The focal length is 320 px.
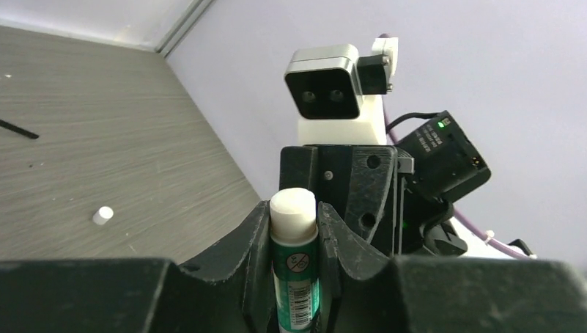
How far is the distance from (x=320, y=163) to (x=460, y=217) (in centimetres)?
23.6

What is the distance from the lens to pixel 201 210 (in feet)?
2.092

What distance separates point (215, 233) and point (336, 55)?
525 millimetres

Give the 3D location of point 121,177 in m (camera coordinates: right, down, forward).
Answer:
(-0.292, 0.019, 0.538)

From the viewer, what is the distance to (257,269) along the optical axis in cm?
9.4

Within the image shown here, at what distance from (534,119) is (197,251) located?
2.289 ft

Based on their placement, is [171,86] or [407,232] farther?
[171,86]

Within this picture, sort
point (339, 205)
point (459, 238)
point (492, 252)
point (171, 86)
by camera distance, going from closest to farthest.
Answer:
point (339, 205) → point (459, 238) → point (492, 252) → point (171, 86)

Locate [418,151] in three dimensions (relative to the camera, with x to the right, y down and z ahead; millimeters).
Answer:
(95, -11, 240)

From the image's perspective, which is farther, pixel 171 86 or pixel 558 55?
pixel 171 86

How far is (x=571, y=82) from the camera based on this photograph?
1.920ft

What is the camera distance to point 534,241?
65.0 cm

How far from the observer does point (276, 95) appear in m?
0.789

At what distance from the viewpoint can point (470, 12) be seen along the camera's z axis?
62.2cm

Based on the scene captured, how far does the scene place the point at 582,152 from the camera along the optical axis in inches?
23.46

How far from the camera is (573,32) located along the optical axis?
1.878ft

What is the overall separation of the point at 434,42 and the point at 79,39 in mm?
729
